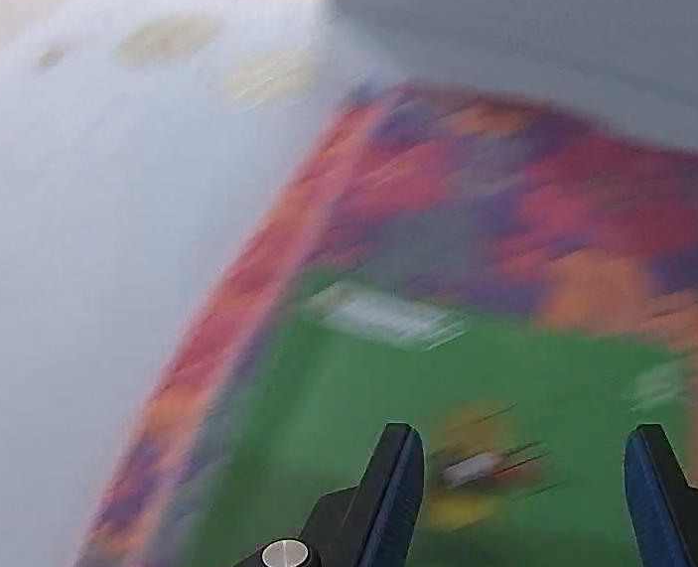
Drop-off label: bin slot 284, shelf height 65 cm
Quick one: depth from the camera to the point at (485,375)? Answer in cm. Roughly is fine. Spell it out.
twenty-three centimetres
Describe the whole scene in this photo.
A blurry view looks down past two dark gripper fingers at a flat green surface with a few blurred white, yellow and reddish patches on it. It rests on a cloth patterned in red, orange, purple and grey. Pale whitish-grey surfaces fill the left side and the top of the view.
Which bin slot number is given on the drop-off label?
The drop-off label gives bin slot 284.
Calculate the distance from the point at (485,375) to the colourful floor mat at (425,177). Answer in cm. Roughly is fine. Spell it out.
twelve centimetres
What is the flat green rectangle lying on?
A multicoloured patterned cloth
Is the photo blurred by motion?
Yes, it is blurry
